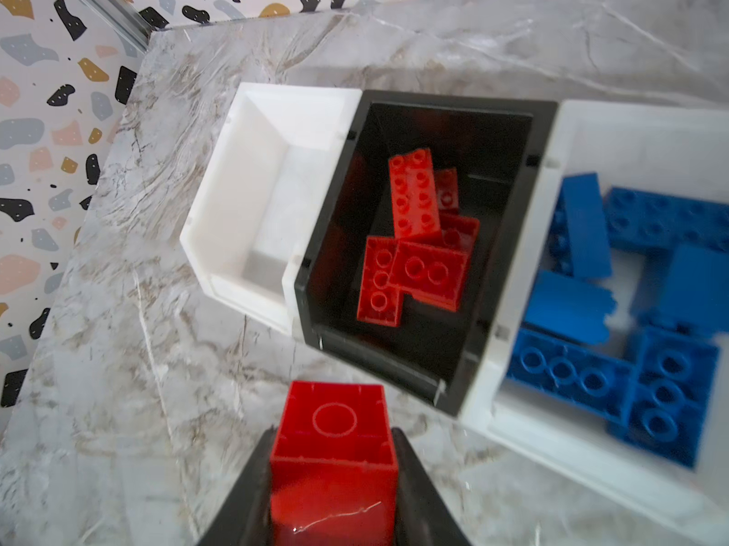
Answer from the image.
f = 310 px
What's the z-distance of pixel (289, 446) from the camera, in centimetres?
8.2 cm.
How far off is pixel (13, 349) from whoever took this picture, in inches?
16.8 in.
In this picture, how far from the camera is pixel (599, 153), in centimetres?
19.2 cm.
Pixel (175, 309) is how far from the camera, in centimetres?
33.3 cm.
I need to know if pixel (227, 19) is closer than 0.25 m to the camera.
No.
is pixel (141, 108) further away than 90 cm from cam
No.
